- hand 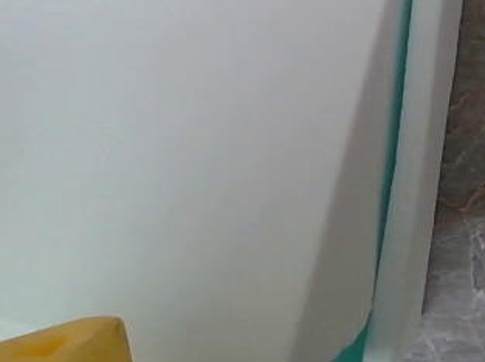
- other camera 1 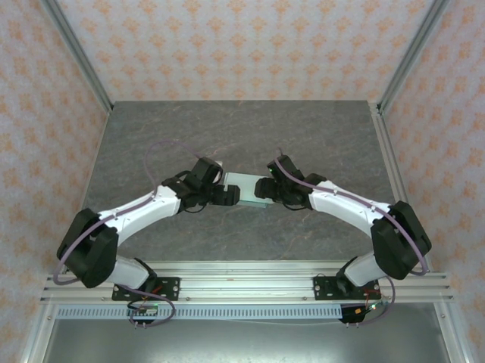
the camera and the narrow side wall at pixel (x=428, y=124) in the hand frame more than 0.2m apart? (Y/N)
N.

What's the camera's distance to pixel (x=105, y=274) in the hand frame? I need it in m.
The camera sees pixel (x=105, y=274) in the hand frame at a depth of 0.120m.

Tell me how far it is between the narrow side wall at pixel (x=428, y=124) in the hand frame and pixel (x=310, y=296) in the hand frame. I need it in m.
The narrow side wall at pixel (x=428, y=124) in the hand frame and pixel (x=310, y=296) in the hand frame are 0.046m apart.

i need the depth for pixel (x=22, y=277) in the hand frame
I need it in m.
Pixel (x=22, y=277) in the hand frame lies at roughly 0.128m from the camera.

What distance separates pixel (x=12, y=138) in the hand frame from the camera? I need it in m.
Pixel (x=12, y=138) in the hand frame has a depth from the camera of 0.141m.

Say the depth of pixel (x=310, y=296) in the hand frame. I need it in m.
The estimated depth of pixel (x=310, y=296) in the hand frame from the camera is 0.105m.

